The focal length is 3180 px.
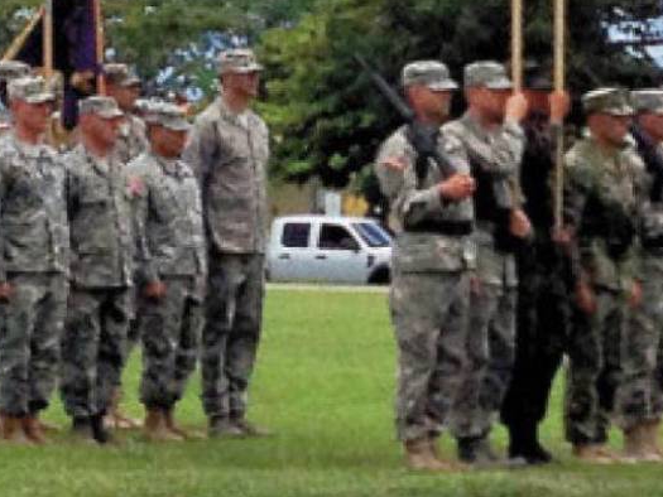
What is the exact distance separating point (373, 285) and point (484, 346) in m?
38.9

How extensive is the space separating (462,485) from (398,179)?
5.56 feet

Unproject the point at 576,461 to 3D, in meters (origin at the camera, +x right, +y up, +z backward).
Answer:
(1.19, -1.03, -15.39)

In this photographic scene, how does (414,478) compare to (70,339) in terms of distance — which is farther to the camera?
(70,339)

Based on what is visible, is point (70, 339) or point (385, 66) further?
point (385, 66)

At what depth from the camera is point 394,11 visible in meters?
60.6

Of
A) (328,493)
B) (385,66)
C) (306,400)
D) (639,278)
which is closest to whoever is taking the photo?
(328,493)

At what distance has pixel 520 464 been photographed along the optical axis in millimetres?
14923

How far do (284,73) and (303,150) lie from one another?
8.41 m

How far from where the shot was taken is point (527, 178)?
50.0ft

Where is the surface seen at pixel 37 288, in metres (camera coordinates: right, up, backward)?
(-1.50, -0.20, -16.28)

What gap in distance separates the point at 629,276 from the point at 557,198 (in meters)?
0.66

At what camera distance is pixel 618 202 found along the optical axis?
608 inches

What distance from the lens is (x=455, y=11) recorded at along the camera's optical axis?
59798mm

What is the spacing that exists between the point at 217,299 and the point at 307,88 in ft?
158

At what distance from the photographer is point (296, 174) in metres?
64.7

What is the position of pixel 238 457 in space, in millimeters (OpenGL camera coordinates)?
(-457, -1023, -15658)

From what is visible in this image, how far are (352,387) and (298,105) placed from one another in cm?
4337

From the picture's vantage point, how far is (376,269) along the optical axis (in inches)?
2130

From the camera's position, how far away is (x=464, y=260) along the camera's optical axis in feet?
48.3

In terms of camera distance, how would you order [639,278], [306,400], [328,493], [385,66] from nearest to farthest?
[328,493] < [639,278] < [306,400] < [385,66]

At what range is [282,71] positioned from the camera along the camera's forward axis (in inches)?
2890
